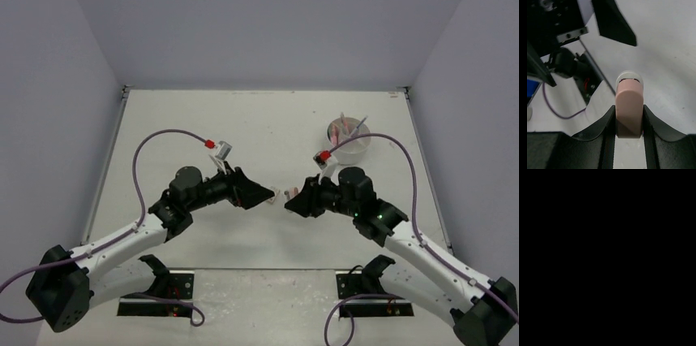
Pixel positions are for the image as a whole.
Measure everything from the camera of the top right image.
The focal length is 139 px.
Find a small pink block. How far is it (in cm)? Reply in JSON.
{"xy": [628, 100], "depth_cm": 10.9}
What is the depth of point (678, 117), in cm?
29.9
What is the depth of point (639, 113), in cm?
10.9
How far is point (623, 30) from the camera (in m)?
0.152
